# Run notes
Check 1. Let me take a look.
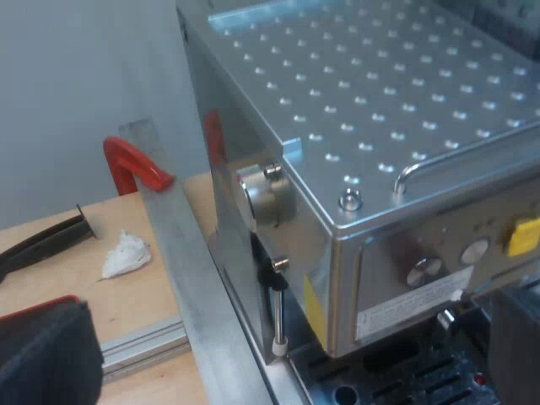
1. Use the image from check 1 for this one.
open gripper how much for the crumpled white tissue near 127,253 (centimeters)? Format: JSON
{"answer_cm": 3.9}
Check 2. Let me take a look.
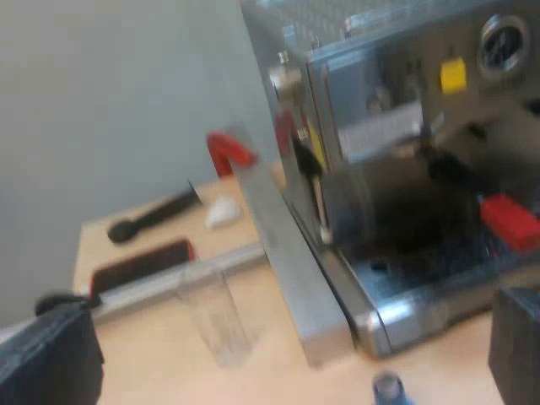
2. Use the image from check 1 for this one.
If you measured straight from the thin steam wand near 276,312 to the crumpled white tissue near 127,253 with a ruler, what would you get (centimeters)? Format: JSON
{"answer_cm": 26.4}
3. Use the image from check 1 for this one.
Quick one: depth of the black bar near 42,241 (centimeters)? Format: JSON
{"answer_cm": 62.4}
